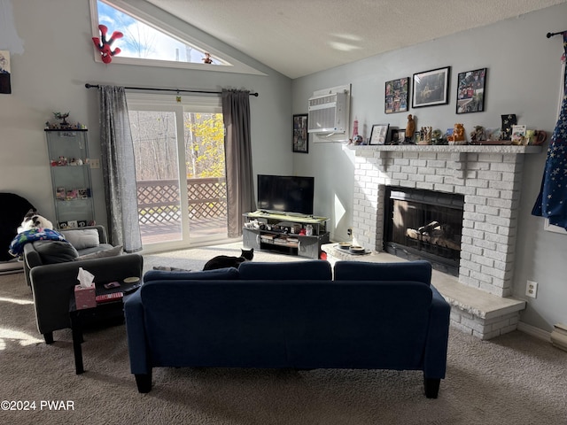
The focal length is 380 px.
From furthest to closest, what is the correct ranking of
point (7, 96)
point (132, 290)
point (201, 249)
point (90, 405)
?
point (201, 249) → point (7, 96) → point (132, 290) → point (90, 405)

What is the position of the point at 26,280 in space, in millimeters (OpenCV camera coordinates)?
(-2762, 727, 4031)

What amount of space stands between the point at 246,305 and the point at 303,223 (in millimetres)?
3041

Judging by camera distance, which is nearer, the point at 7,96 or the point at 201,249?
the point at 7,96

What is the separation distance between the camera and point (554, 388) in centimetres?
238

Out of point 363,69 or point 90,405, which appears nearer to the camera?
point 90,405

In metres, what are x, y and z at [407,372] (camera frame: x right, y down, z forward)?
(0.84, 1.08, 2.54)

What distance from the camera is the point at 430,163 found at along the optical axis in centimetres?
371

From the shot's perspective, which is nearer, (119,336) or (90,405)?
(90,405)

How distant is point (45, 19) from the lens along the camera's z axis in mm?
4395

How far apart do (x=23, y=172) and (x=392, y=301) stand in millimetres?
4540

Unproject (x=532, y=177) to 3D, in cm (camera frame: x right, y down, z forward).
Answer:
(195, -27, 295)

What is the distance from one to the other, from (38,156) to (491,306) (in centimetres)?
509

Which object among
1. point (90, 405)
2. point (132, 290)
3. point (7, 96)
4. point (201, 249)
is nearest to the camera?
point (90, 405)

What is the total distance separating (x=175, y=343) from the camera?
7.60 ft

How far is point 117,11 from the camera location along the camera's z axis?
4.81 meters

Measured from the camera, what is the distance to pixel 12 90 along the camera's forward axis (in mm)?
4355

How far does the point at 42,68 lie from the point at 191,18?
6.27 feet

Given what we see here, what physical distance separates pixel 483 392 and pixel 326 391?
0.97 metres

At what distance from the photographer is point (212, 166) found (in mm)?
5711

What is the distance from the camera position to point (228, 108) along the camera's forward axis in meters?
5.51

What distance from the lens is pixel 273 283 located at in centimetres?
221

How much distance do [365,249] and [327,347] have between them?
7.47 feet
